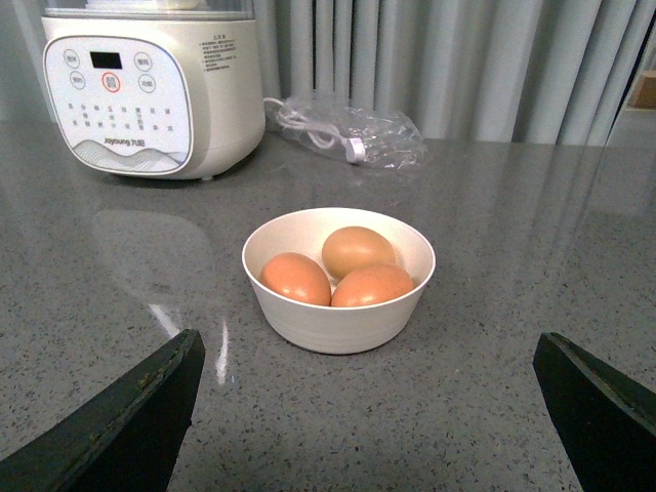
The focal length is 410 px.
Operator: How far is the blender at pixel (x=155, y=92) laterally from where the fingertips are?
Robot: 0.174 meters left
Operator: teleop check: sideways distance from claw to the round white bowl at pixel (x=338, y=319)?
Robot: 0.003 meters left
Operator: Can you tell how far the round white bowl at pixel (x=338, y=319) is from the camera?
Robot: 0.210 meters
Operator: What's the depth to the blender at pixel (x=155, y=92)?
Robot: 0.385 meters
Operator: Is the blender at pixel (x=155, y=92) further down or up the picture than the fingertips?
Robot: up
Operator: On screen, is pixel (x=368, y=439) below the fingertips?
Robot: yes
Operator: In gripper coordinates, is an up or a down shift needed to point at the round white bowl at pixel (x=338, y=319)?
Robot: down
